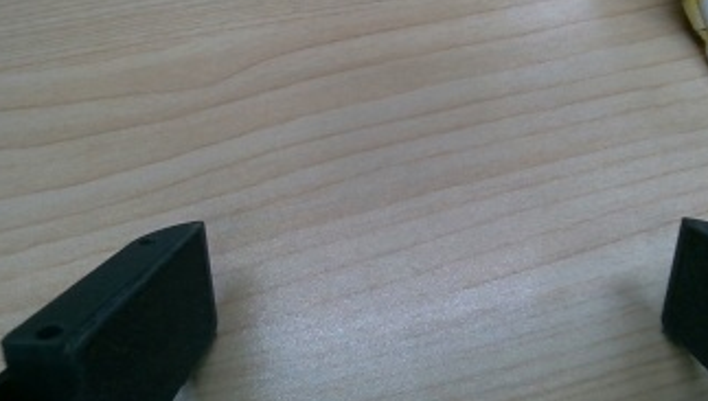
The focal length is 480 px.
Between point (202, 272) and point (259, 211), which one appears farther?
point (259, 211)

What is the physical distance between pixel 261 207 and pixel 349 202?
0.066 ft

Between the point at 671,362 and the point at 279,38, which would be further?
the point at 279,38

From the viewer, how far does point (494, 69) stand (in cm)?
12.6

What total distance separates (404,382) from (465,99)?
0.234 ft

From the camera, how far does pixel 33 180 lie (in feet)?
0.392

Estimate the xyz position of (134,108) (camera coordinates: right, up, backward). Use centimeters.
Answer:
(-5.6, 2.4, -12.8)

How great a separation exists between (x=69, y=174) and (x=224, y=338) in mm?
59

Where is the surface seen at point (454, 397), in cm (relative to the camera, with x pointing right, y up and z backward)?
(1.9, -3.8, -8.9)

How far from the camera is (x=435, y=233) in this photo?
10.5 centimetres

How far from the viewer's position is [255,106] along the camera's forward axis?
4.94 inches

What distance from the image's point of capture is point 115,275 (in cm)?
6.9

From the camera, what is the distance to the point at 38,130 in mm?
126

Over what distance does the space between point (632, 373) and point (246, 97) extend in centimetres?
10.9

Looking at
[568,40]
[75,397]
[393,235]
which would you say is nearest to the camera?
[75,397]

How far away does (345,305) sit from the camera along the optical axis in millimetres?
99

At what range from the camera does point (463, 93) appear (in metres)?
0.123

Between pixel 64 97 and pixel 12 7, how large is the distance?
0.042 metres

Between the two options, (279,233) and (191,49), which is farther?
(191,49)

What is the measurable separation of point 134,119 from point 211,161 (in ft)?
0.083

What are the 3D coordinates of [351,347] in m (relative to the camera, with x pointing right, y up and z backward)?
(0.000, -0.030, -0.095)

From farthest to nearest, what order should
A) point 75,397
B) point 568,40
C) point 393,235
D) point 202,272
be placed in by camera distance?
point 568,40, point 393,235, point 202,272, point 75,397

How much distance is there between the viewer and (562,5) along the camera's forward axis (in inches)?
5.32
